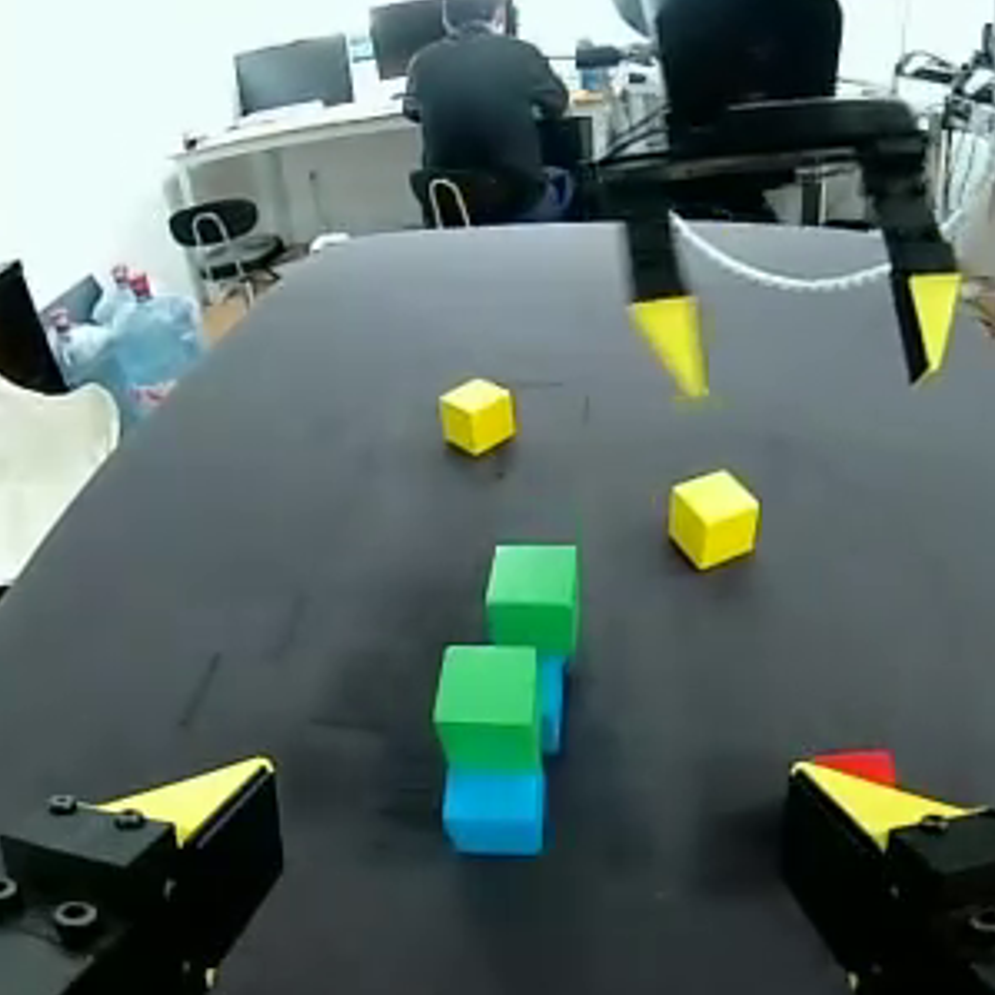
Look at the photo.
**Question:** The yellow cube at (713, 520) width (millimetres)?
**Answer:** I'd say 41 mm.

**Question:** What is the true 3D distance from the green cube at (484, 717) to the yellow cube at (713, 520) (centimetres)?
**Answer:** I get 15.2 cm.

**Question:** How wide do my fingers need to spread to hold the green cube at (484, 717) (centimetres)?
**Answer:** Approximately 3.2 cm.

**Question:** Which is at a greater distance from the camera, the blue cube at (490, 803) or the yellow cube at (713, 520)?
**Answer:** The yellow cube sits farther back.

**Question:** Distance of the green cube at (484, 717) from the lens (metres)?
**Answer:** Close to 0.206 m.

